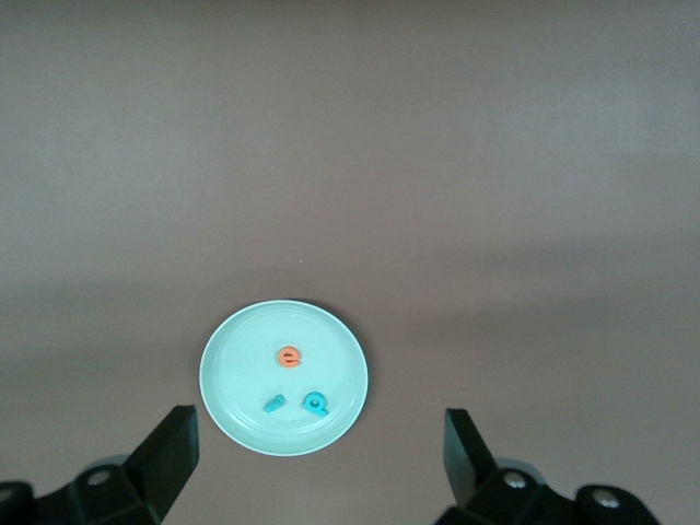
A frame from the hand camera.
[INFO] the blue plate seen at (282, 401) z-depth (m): 0.516
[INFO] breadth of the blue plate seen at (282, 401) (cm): 19.6
